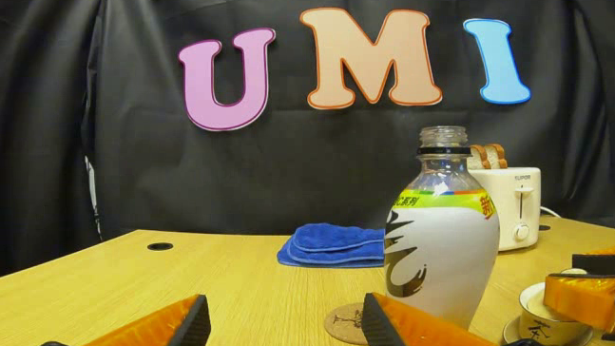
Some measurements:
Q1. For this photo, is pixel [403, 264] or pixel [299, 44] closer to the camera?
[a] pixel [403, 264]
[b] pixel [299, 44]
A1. a

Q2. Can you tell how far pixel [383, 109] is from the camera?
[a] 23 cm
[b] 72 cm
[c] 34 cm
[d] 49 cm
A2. b

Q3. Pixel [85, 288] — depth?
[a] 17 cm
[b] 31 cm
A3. b

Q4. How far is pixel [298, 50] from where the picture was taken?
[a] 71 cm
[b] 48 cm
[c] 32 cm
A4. a

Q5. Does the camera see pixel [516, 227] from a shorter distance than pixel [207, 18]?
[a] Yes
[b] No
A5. a

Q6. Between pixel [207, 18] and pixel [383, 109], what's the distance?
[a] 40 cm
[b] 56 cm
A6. b

